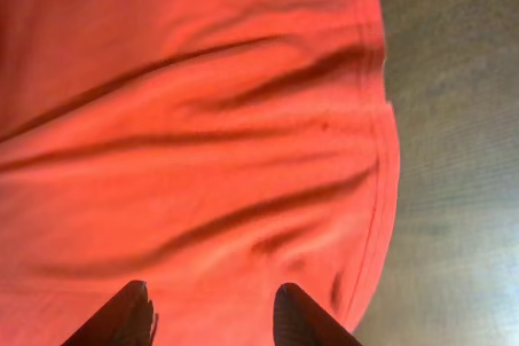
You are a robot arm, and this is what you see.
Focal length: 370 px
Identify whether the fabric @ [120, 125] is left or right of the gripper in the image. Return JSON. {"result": "left"}
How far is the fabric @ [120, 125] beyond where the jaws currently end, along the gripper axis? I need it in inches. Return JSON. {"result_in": 8.8}
